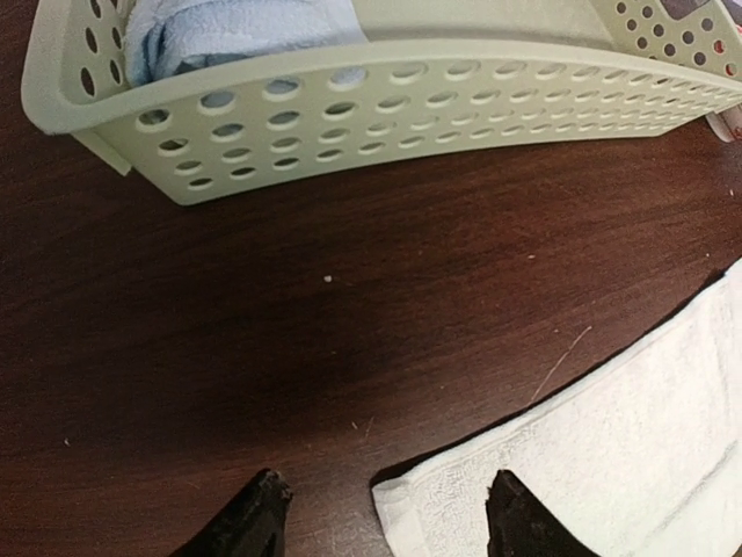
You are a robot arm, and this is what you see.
(1) Would tapping the light blue towel @ (176, 37) from the right move it closer to the middle of the image?
Solution: no
(2) To move the cloth @ (630, 455) farther from the frame's centre, would a left or right pan of the camera help?
Solution: left
